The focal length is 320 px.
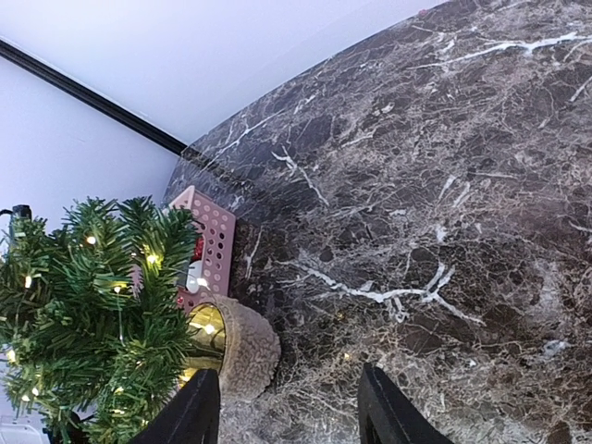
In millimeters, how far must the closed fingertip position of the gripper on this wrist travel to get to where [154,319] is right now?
143

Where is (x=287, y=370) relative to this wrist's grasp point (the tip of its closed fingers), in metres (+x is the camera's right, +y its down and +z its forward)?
(-0.001, 0.087, 0.183)

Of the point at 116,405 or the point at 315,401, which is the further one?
the point at 315,401

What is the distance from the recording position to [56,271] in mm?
168

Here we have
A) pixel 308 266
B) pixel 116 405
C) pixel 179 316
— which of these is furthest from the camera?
pixel 308 266

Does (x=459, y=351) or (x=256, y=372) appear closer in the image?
(x=459, y=351)

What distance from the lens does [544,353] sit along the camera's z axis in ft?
0.444

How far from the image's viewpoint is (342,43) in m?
0.465

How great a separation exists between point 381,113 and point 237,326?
26.4 cm

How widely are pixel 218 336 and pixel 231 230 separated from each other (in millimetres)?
187

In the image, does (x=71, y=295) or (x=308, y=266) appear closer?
(x=71, y=295)

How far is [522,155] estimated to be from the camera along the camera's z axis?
192 mm

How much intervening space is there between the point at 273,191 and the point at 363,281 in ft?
0.656

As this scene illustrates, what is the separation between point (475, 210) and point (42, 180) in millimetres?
860

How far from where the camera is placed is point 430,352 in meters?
0.192

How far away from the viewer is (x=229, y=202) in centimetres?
49.6

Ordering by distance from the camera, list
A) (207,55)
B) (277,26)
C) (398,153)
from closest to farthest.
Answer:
(398,153)
(277,26)
(207,55)

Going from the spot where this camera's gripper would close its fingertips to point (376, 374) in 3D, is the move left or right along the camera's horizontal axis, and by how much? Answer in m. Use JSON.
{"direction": "right", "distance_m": 0.026}

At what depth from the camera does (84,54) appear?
57.3 centimetres

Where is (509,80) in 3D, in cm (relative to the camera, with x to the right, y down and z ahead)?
(19.9, -12.7, 21.7)

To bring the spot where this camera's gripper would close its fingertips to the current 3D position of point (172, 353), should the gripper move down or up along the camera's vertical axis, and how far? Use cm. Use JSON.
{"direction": "down", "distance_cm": 3.8}

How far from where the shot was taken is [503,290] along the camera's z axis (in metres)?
0.172

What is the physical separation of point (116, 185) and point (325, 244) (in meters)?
0.681

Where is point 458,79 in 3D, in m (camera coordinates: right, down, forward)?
(0.169, -0.143, 0.262)

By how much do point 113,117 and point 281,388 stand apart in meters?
0.819

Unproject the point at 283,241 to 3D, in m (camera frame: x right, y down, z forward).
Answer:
(-0.005, 0.022, 0.359)

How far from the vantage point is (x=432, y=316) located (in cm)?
20.3
